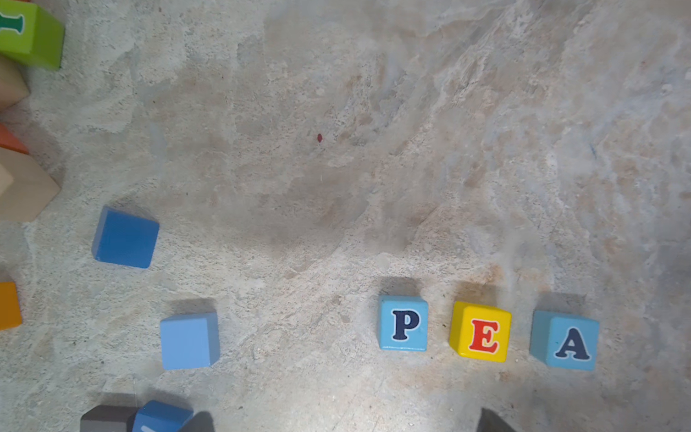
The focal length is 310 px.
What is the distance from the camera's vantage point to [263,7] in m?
0.209

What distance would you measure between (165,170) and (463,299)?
0.208 meters

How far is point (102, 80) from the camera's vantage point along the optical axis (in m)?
0.208

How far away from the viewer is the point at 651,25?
7.92 inches

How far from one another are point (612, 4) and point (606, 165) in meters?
0.094

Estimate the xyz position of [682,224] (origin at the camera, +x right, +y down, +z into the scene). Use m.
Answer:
(0.216, 0.006, 0.193)

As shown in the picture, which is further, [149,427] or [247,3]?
[247,3]

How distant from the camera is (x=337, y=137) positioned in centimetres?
20.3

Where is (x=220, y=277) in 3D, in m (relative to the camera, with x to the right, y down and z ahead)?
(-0.081, 0.038, 0.199)

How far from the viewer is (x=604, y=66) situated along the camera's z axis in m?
0.201

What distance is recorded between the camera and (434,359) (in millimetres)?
192

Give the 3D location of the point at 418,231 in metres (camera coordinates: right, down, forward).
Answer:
(0.047, 0.011, 0.198)

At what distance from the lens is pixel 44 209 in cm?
20.5

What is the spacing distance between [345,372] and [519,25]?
0.773 ft

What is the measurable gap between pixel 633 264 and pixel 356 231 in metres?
0.179

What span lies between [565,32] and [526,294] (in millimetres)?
158

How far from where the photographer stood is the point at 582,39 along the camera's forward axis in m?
0.202

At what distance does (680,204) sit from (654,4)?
11.8cm

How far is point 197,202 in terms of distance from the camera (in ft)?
0.665
